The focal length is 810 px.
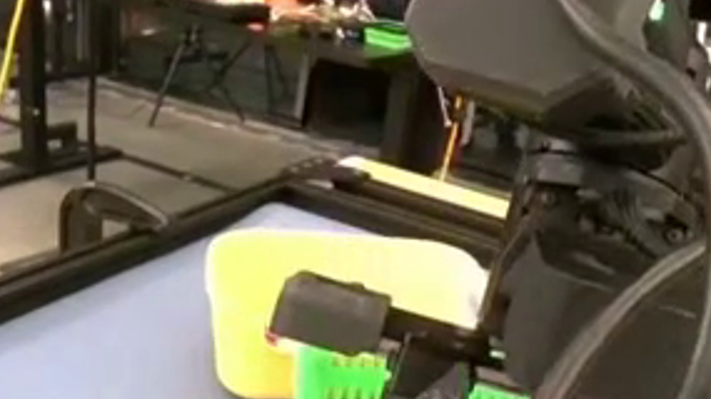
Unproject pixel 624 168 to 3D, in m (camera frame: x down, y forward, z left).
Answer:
(-0.010, 0.240, -0.083)

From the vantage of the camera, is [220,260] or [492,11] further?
[220,260]

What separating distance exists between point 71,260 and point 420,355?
1.119ft

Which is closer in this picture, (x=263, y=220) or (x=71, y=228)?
(x=71, y=228)

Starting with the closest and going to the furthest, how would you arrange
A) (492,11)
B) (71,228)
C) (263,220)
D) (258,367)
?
1. (492,11)
2. (258,367)
3. (71,228)
4. (263,220)

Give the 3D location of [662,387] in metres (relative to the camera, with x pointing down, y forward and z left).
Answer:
(0.047, 0.191, -0.077)

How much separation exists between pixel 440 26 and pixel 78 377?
1.045 ft

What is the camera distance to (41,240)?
252.4cm

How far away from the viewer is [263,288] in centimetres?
48.4

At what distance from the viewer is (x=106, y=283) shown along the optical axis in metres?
0.537

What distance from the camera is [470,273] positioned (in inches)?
19.28

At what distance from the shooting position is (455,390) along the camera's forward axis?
0.087m

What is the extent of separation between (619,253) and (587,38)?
0.084 m

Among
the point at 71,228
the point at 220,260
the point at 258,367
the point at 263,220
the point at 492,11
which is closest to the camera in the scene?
the point at 492,11

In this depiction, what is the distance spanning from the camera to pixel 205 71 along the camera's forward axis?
374.1 centimetres

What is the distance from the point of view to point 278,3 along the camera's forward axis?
91.05 inches

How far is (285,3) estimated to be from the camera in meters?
2.320

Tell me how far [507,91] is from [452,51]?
0.018m

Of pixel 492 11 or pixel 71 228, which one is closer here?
pixel 492 11

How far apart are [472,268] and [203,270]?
19.1cm

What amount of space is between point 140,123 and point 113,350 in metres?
3.265

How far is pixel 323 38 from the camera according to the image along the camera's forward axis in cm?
214.7

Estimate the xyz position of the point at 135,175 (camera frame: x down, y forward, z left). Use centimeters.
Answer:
(-8.0, 306.9, 76.5)
